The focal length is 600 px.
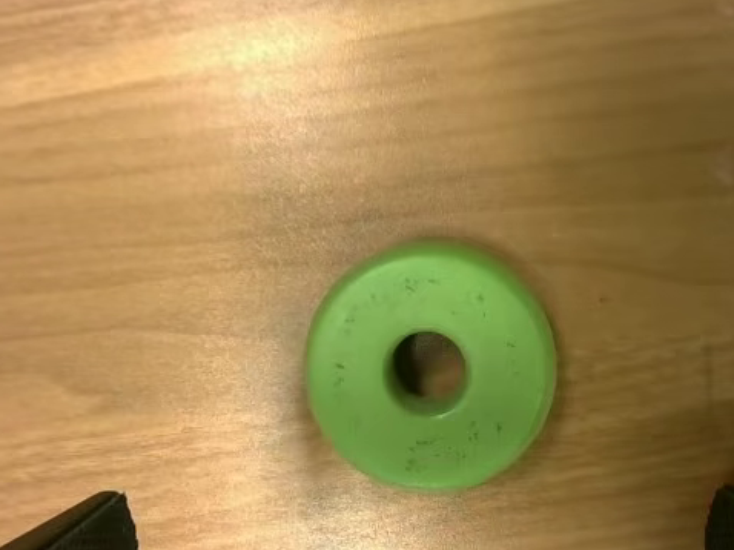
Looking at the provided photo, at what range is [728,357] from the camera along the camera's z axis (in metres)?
0.13

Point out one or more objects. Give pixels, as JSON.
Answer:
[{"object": "light green ring", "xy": [390, 427]}]

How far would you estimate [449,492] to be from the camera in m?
0.14

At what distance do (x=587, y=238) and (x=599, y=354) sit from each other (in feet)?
0.09

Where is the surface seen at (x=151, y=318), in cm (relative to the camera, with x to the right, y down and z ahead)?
(-5.2, 1.1, 15.0)

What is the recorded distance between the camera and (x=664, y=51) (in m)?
0.13

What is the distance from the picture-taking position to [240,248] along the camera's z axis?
146 mm

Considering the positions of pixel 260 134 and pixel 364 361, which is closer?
pixel 364 361

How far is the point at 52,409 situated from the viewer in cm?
15.4

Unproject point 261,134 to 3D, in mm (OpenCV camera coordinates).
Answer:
(-25, -33, 145)

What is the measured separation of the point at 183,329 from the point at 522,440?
0.08 metres

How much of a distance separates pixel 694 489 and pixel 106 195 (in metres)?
0.15

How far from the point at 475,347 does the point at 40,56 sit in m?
0.13

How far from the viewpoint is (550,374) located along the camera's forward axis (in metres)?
0.12

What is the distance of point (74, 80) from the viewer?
153 mm

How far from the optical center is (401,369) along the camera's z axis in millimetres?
139
